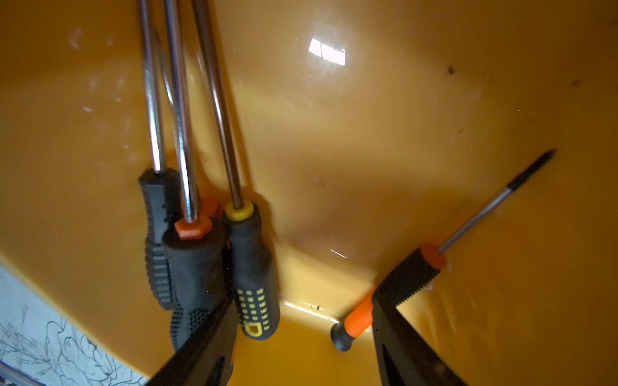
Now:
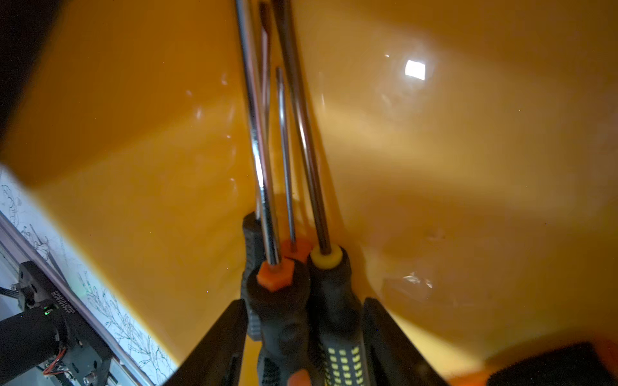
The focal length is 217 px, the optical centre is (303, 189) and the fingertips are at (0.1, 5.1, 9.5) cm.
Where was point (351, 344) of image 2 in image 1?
[257, 285]
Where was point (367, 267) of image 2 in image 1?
[274, 218]
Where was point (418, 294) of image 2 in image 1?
[315, 236]
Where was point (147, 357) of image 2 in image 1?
[45, 366]
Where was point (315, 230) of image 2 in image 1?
[228, 188]
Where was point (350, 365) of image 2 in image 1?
[256, 303]
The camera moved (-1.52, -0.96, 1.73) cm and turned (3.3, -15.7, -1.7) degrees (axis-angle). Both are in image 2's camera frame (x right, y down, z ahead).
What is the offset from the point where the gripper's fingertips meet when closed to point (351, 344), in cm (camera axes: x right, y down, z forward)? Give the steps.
Match in image 1: (257, 285)
Lens distortion: small
Corrected for the turn = (257, 285) rotated by (-3.3, 15.7, 1.7) degrees = (314, 298)
Shift in y = 298 − 344 = -46 px
Pixels from centre = 298 − 189 = 109 px
Depth = (focal length × move down − pixels from centre × move ahead) ÷ shift = (217 × (-0.96) − 109 × 1.73) ÷ (-46) = (-208.32 − 188.57) ÷ (-46) = -396.89 ÷ (-46) = 8.6 cm
Right of the camera ≈ 1.9 cm
Down from the camera ≈ 5.7 cm
From the fingertips = (right, down, depth) − fingertips = (1.9, 5.7, 8.6) − (0.1, 5.1, 9.5) = (1.8, 0.6, -0.9) cm
Between the fingers? yes
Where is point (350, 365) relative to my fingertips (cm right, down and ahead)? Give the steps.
Match in image 1: (256, 303)
Lens distortion: small
Corrected for the turn = (256, 303) rotated by (-3.3, 15.7, 1.7) degrees = (312, 316)
Shift in y = 316 − 365 = -49 px
Pixels from centre = 316 − 189 = 127 px
Depth = (focal length × move down − pixels from centre × move ahead) ÷ shift = (217 × (-0.96) − 127 × 1.73) ÷ (-49) = (-208.32 − 219.71) ÷ (-49) = -428.03 ÷ (-49) = 8.7 cm
Right of the camera ≈ 1.9 cm
Down from the camera ≈ 6.6 cm
From the fingertips = (right, down, depth) − fingertips = (1.9, 6.6, 8.7) − (0.1, 5.1, 9.5) = (1.8, 1.5, -0.8) cm
Between the fingers? maybe
